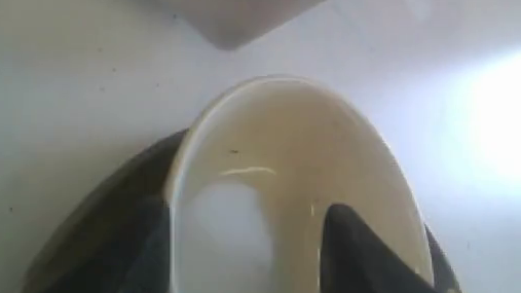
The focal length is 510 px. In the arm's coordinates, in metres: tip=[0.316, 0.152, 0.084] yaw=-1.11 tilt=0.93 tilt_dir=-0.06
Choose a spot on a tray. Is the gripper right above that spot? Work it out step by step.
Tray: pixel (91, 229)
Where the gripper would land: (110, 268)
Gap right in the image ≈ -0.013 m
Gap up in the image ≈ 0.011 m
Image right, in the arm's axes = (cos(yaw), sin(yaw)) = (cos(-1.11), sin(-1.11)) = (0.445, -0.896)
Image up, in the arm's axes = (-sin(yaw), cos(yaw)) = (0.896, 0.445)
Move = gap right · image right + gap up · image up = -0.013 · (0.445, -0.896) + 0.011 · (0.896, 0.445) = (0.004, 0.017) m
New position = tip + move = (0.316, 0.152) + (0.004, 0.017) = (0.320, 0.169) m
Distance to move = √(0.004² + 0.017²) = 0.017 m
Lined up (within 0.02 m)? 0.017 < 0.02, so yes
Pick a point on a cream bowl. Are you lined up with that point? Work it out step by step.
Cream bowl: pixel (282, 146)
Where the gripper would land: (110, 268)
Gap right in the image ≈ 0.063 m
Gap up in the image ≈ 0.053 m
Image right, in the arm's axes = (cos(yaw), sin(yaw)) = (cos(-1.11), sin(-1.11)) = (0.445, -0.896)
Image up, in the arm's axes = (-sin(yaw), cos(yaw)) = (0.896, 0.445)
Move = gap right · image right + gap up · image up = 0.063 · (0.445, -0.896) + 0.053 · (0.896, 0.445) = (0.076, -0.033) m
New position = tip + move = (0.316, 0.152) + (0.076, -0.033) = (0.392, 0.119) m
Distance to move = √(0.076² + (-0.033)²) = 0.083 m
Lined up (within 0.02 m)? 0.083 ≥ 0.02, so no
